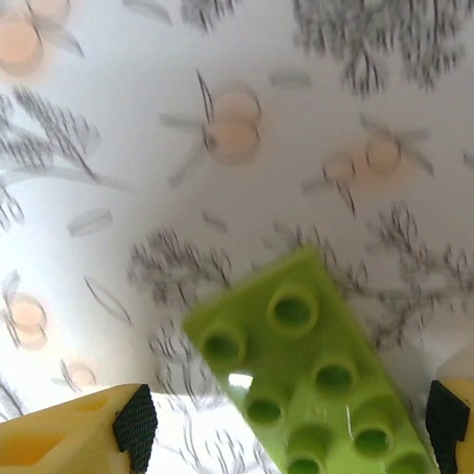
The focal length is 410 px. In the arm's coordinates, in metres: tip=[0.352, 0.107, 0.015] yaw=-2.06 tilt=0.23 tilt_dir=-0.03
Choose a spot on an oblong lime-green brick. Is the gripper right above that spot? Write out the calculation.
Oblong lime-green brick: pixel (310, 393)
Where the gripper would land: (292, 401)
Gap right in the image ≈ 0.005 m
Gap up in the image ≈ 0.006 m
Image right, in the arm's axes = (cos(yaw), sin(yaw)) = (cos(-2.06), sin(-2.06)) = (-0.470, -0.883)
Image up, in the arm's axes = (-sin(yaw), cos(yaw)) = (0.883, -0.470)
Move = gap right × image right + gap up × image up = 0.005 × (-0.470, -0.883) + 0.006 × (0.883, -0.470) = (0.003, -0.007) m
Goal = tip + move = (0.352, 0.107) + (0.003, -0.007) = (0.355, 0.100) m
Length of the move = √(0.003² + (-0.007)²) = 0.008 m
Lined up (within 0.02 m)? 0.008 < 0.02, so yes
